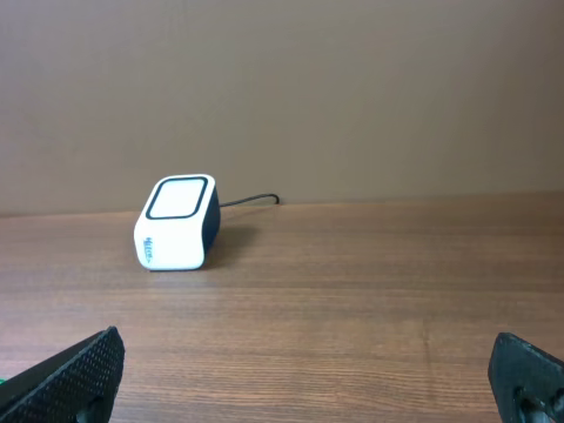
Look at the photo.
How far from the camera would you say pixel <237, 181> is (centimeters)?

64.7 centimeters

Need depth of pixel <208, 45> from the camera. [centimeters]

55.7 centimeters

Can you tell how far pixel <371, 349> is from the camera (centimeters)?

33.2 centimeters

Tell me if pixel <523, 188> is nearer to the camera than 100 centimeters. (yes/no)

yes

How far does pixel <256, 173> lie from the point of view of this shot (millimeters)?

635 millimeters

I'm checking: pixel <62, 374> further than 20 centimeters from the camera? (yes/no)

no

